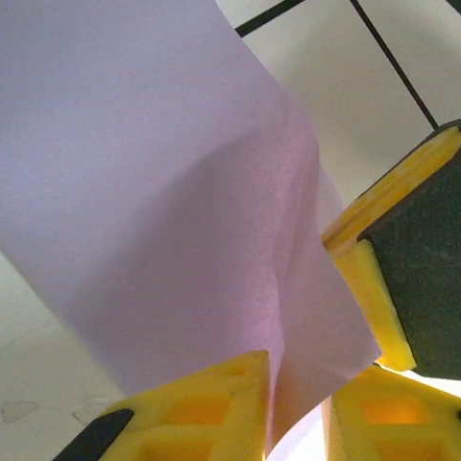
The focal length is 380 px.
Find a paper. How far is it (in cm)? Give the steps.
Location: (154, 178)
Opposite edges: (41, 296), (287, 96)
Size in pixels = sqrt((287 - 41)**2 + (296 - 96)**2) = 317 px
Real size ~ 10.4 cm
Depth = focal length * real size / size in pixels = 380 * 10.4 / 317 = 12.5 cm
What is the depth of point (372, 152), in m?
0.158
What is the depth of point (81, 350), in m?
0.104
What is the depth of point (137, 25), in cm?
12.1
